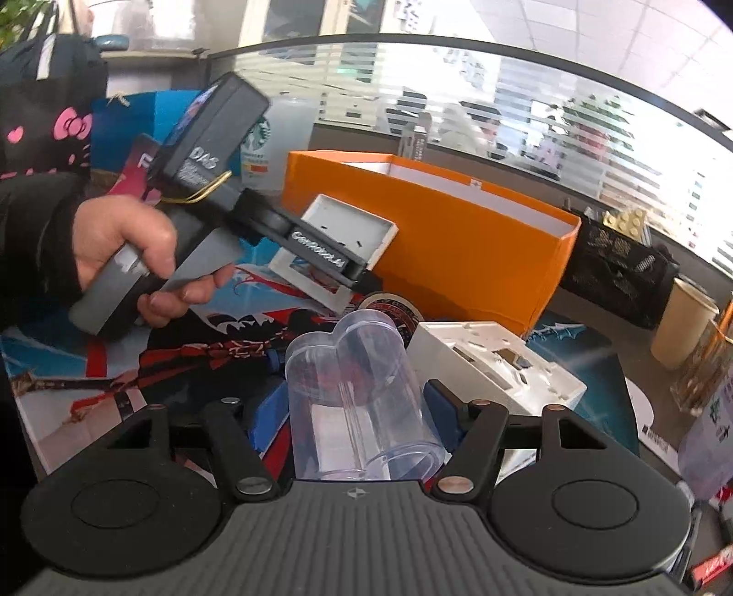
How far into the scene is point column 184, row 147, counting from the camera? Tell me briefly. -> Measured from the camera, point column 184, row 147 is 13.9 cm away.
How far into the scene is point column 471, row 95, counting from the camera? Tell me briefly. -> Measured from the camera, point column 471, row 95 is 49.2 cm away.
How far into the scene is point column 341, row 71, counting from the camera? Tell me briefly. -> Measured from the camera, point column 341, row 71 is 61.3 cm away.
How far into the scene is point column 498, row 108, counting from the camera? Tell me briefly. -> Measured from the camera, point column 498, row 108 is 47.6 cm away.
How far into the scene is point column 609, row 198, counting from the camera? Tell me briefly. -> Measured from the camera, point column 609, row 198 is 41.7 cm away.
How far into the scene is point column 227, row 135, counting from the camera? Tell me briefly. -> Measured from the camera, point column 227, row 135 is 15.0 cm away.
